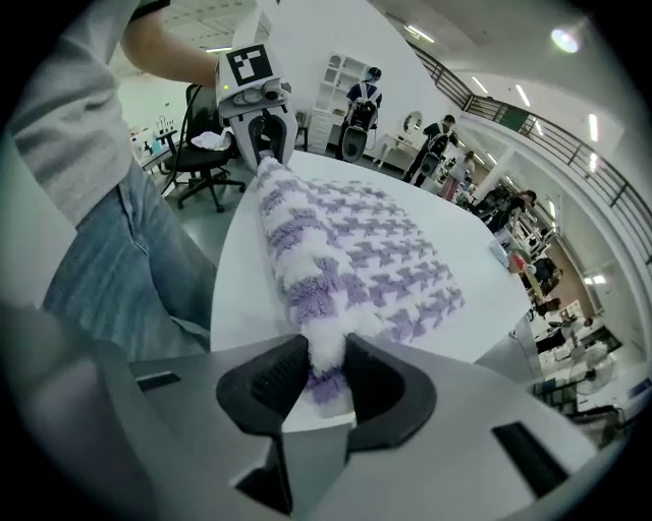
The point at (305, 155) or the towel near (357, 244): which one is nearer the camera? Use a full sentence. In this photo, of the point at (305, 155) and the towel near (357, 244), the one closer to the camera is the towel near (357, 244).
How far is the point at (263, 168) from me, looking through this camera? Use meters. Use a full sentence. From where the picture was taken, the point at (263, 168) is about 0.197 m away.
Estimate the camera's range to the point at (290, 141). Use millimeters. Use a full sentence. Along the camera's viewing axis, the point at (290, 141) is 220 mm out.
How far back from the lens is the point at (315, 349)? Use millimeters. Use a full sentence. The camera is separated from the point at (315, 349) by 101 mm.
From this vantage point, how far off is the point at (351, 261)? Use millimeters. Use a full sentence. Along the camera's viewing axis, the point at (351, 261) is 228 mm out.
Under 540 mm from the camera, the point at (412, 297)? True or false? true
